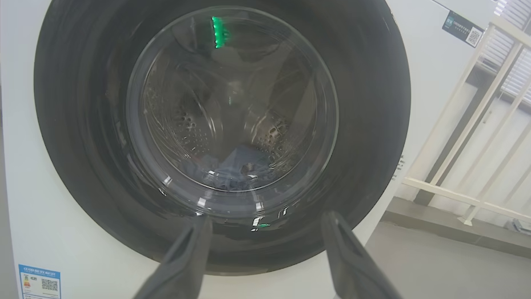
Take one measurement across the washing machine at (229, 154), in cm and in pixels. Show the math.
Physical span ≈ 61.9 cm
Opposite edges: (4, 154), (416, 154)
Apparent span = 416 − 4 = 412 px
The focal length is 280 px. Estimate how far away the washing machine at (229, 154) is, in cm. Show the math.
Distance = focal length × physical span / apparent span = 280 × 61.9 / 412 = 42.1 cm
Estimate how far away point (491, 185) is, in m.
1.72
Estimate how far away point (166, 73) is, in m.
0.37
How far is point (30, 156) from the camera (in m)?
0.37
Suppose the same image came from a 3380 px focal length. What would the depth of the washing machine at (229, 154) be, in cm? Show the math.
Distance = focal length × physical span / apparent span = 3380 × 61.9 / 412 = 507.8 cm
